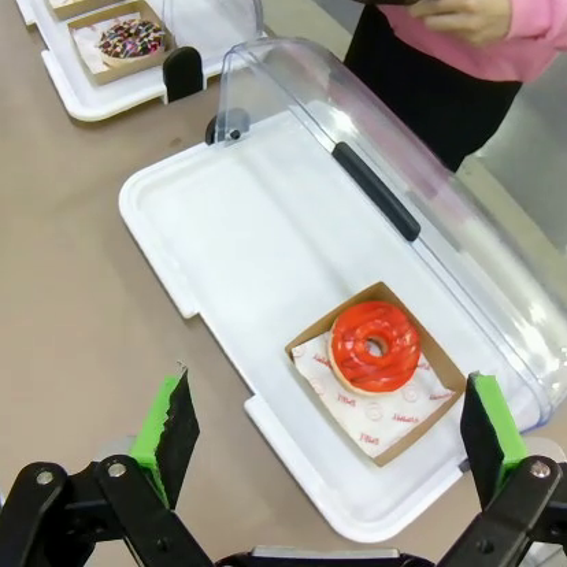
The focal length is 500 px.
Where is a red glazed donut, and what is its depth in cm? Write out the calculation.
Position in the image: (364, 371)
Edge pixels: (374, 301), (374, 393)
Size in pixels = 393 − 301 = 92 px
Actual size ≈ 9.1 cm
Distance = focal length × actual size ÷ size in pixels = 500 × 9.1 ÷ 92 = 49.5 cm
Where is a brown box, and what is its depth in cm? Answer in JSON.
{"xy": [444, 367], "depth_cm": 48.4}
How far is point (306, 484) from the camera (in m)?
0.409
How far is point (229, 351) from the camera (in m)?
0.460
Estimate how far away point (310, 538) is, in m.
0.403
